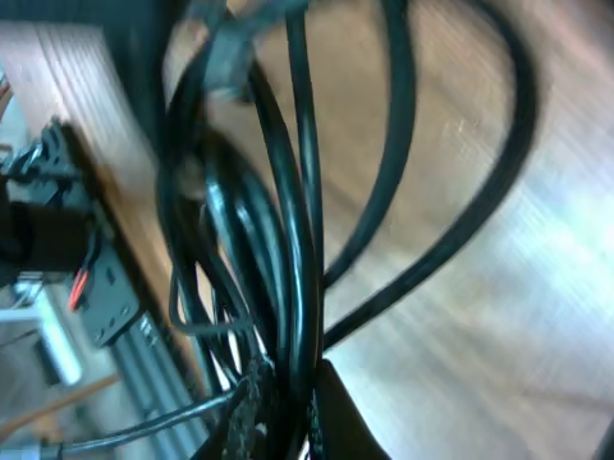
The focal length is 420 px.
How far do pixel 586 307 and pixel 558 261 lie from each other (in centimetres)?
2.9

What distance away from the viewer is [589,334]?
235 millimetres

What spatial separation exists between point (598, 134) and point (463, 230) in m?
0.094

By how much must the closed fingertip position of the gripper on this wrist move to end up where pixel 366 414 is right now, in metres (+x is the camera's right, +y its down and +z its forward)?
(0.041, 0.092, 0.189)

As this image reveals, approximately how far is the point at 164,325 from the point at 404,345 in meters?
0.208

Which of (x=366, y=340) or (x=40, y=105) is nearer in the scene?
(x=366, y=340)

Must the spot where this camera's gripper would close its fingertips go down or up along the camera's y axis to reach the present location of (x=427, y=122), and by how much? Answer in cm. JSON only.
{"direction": "up", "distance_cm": 10.9}

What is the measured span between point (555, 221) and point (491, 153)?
57mm

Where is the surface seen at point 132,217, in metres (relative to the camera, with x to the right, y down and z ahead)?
(-0.170, -0.012, 0.402)

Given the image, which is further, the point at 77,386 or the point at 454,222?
the point at 77,386

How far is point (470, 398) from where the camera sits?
0.257 metres

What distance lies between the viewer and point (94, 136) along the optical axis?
0.441 meters

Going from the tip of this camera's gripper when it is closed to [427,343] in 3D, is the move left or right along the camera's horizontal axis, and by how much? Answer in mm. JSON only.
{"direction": "right", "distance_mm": 80}

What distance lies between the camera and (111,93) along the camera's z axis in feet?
1.431

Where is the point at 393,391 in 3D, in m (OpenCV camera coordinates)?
(0.058, 0.108, 0.278)

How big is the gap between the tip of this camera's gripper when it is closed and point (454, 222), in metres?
0.206

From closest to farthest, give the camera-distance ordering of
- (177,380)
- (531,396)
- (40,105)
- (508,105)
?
1. (531,396)
2. (508,105)
3. (177,380)
4. (40,105)

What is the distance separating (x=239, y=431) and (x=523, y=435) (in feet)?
0.803

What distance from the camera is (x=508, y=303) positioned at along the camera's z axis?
0.254m

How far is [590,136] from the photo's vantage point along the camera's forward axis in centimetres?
24.5

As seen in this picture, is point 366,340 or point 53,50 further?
point 53,50

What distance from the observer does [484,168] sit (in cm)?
26.9

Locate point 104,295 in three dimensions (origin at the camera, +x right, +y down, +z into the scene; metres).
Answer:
(-0.182, 0.059, 0.370)

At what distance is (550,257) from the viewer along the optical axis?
24.7cm

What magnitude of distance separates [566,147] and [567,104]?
0.027 m

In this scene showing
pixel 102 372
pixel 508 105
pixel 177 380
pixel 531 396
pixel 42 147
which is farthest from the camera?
pixel 102 372

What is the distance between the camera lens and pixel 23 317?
1.732 metres
